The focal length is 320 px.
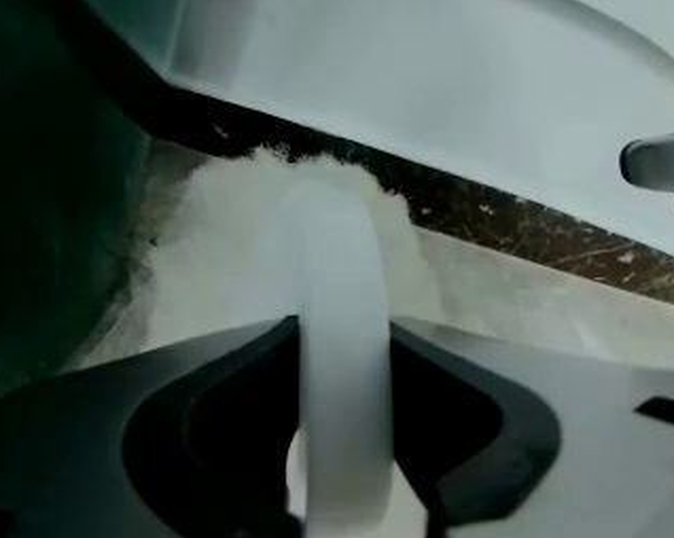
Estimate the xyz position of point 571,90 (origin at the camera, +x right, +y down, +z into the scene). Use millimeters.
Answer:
(268, -180, 272)

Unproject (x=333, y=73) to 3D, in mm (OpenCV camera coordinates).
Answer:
(-3, -222, 317)

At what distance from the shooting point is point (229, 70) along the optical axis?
337 mm

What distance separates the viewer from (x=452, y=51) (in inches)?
10.78

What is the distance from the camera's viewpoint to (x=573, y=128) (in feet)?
0.993

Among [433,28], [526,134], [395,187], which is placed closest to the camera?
[433,28]

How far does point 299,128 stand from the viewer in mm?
366

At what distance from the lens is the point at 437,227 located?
0.437m

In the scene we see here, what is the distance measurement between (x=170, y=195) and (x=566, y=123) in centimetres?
48.7

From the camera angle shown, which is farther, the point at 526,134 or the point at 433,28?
the point at 526,134

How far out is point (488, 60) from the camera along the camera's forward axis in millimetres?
272

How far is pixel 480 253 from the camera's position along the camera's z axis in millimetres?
441

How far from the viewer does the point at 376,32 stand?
0.275m

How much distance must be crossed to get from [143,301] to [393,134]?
1.068 feet

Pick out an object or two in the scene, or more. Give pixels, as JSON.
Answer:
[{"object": "white handle", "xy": [342, 306]}]

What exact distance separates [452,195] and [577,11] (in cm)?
26.0

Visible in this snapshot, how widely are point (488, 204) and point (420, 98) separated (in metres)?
0.167

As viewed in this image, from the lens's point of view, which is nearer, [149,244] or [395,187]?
[149,244]
